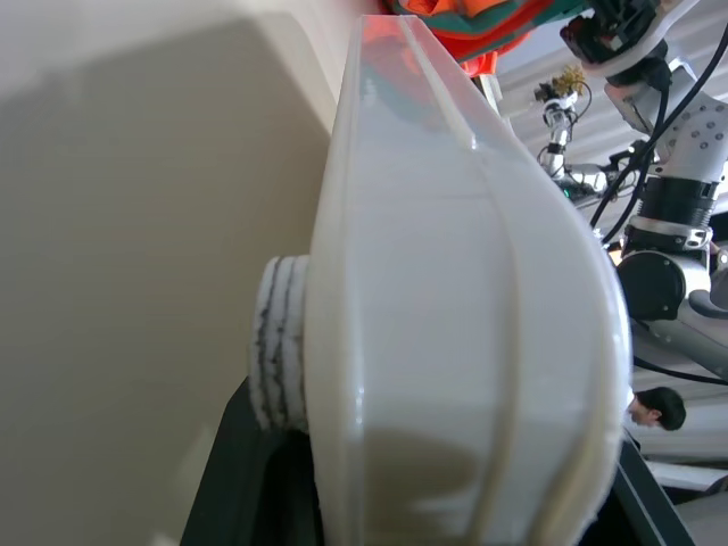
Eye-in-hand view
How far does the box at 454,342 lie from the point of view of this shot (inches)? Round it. 2in
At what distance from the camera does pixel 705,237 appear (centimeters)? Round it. 38cm
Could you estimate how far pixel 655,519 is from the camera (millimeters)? 62mm
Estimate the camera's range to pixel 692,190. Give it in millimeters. 375mm
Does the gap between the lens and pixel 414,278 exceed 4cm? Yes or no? Yes
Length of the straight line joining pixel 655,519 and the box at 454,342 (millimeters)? 39mm
